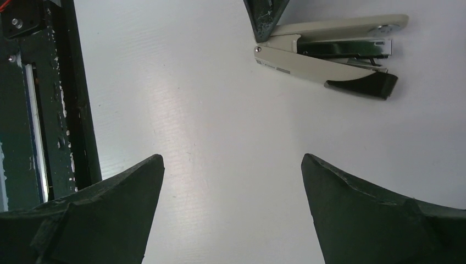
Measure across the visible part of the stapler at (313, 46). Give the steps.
Physical size: about 14.0 cm
Edge pixels: (256, 39), (389, 56)
Size in the image = sqrt((389 - 256)^2 + (56 - 39)^2) = 134 px
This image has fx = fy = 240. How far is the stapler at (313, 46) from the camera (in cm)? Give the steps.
Distance = focal length * physical size / size in the image = 240 * 14.0 / 134 = 25.1 cm
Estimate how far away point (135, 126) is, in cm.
31.1
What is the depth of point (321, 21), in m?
0.243
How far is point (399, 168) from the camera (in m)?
0.243
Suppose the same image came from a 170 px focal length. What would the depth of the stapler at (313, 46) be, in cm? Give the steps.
Distance = focal length * physical size / size in the image = 170 * 14.0 / 134 = 17.8 cm
